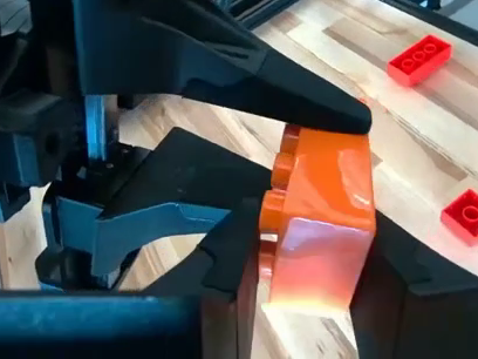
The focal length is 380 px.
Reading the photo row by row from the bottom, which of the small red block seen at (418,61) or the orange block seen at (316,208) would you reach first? The orange block.
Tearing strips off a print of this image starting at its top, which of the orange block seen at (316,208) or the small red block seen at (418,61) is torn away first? The small red block.
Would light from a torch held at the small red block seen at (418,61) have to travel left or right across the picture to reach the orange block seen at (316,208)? Left.
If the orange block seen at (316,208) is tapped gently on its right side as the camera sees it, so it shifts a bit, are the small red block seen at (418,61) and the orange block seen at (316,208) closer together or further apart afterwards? Further apart.
